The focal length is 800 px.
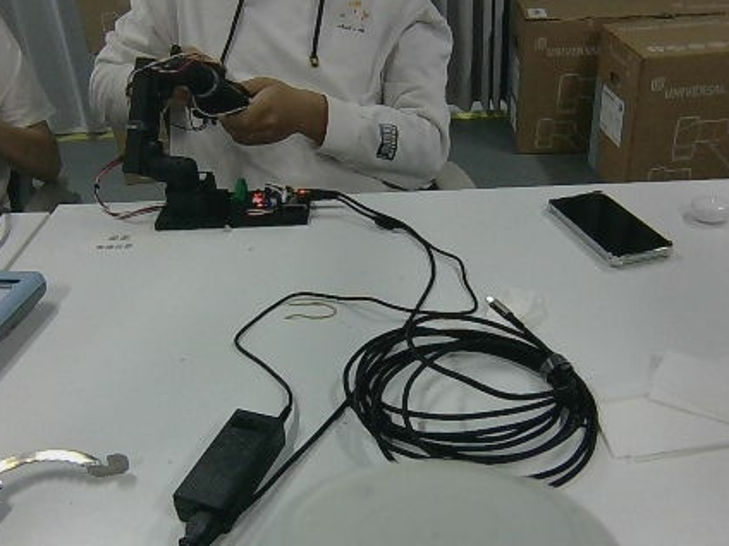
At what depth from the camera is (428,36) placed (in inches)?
53.87

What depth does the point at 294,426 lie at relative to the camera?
0.700m

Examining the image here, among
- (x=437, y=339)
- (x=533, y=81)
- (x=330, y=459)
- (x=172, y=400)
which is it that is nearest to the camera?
(x=330, y=459)

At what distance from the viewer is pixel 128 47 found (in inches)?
54.79

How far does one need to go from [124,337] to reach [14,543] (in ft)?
0.889

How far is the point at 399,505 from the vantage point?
0.126 m

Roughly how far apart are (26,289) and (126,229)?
207 millimetres

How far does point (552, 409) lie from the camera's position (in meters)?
0.686

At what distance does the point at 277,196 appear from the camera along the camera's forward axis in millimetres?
1052

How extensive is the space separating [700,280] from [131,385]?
1.973ft

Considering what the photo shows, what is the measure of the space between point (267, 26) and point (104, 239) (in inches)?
19.51

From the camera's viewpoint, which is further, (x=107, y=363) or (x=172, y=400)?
(x=107, y=363)

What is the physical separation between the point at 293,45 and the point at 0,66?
0.497m

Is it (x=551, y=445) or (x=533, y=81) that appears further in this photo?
(x=533, y=81)

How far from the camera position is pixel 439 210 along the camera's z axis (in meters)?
1.038

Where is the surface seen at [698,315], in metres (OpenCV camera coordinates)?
(0.337, 0.043, 0.805)

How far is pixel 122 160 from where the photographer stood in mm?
1048

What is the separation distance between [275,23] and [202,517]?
94.0 centimetres

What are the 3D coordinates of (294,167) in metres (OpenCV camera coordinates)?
(-0.111, -0.168, 1.292)

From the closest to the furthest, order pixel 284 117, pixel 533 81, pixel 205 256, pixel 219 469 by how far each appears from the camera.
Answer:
pixel 219 469 < pixel 205 256 < pixel 284 117 < pixel 533 81

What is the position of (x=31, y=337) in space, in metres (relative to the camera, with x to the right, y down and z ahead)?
(-0.351, 0.068, 0.841)

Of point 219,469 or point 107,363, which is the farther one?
point 107,363

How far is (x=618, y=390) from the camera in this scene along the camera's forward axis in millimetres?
715
